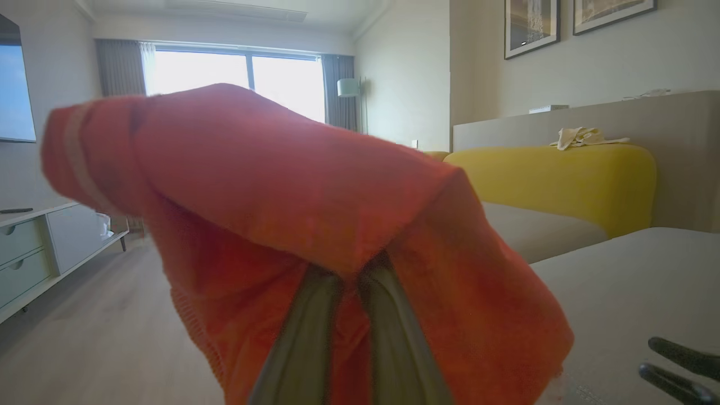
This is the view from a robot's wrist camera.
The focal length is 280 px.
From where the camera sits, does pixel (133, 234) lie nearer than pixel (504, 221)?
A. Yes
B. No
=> B. No
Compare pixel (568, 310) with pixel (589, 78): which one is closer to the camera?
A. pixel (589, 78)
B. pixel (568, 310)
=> B. pixel (568, 310)
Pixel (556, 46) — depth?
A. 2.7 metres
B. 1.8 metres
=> B. 1.8 metres
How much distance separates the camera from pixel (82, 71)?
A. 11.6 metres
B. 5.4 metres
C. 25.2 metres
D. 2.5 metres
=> D. 2.5 metres
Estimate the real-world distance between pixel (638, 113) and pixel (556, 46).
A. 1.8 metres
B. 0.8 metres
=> B. 0.8 metres
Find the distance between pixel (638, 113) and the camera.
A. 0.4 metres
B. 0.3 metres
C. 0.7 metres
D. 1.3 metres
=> D. 1.3 metres
